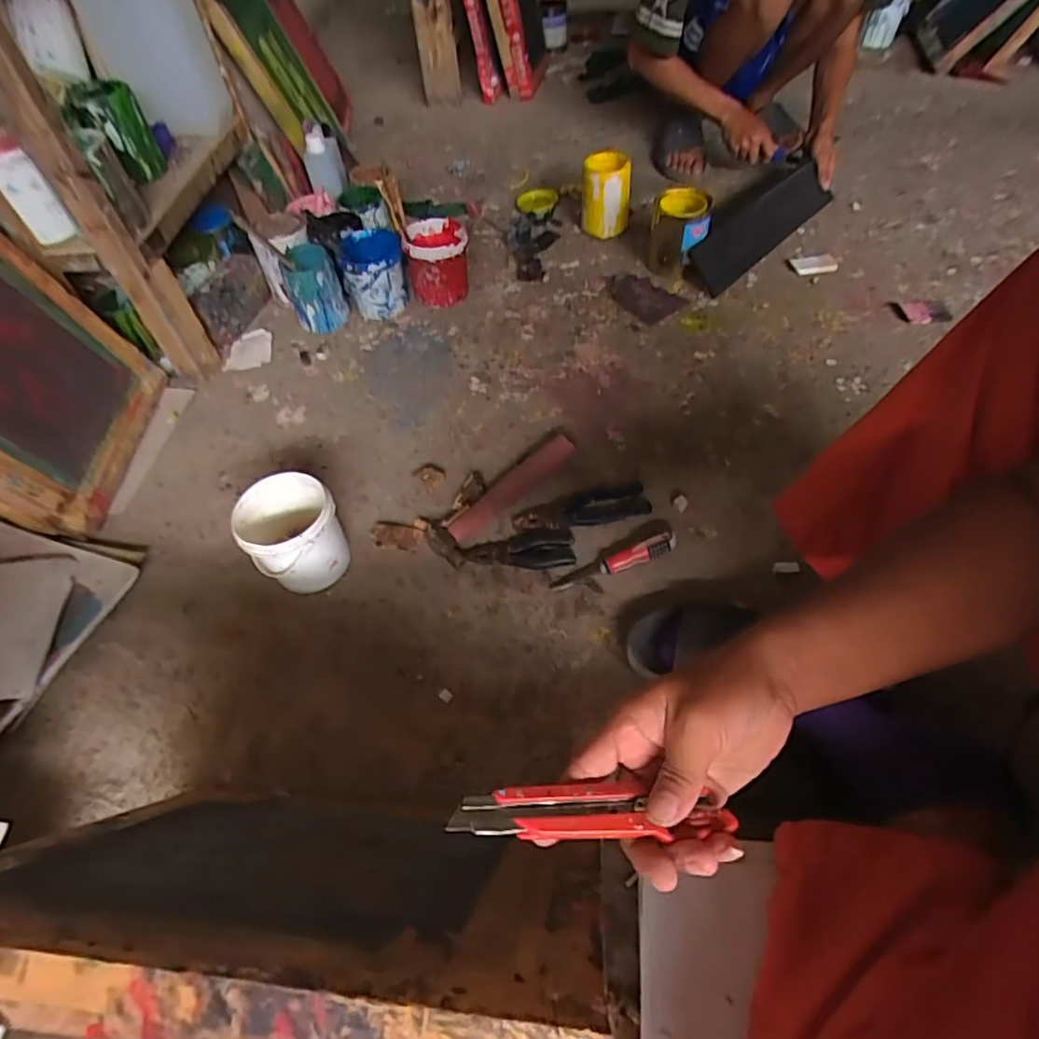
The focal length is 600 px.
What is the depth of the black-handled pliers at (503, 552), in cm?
82.9
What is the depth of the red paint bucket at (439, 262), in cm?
118.8
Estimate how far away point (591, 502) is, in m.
0.857
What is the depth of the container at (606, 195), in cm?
123.4
